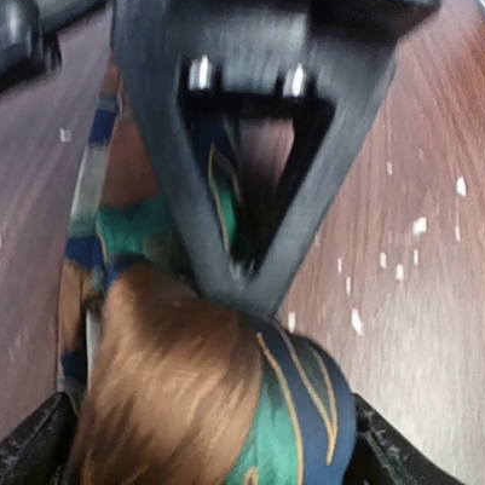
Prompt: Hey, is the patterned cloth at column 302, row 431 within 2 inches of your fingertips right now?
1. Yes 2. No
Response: 1.

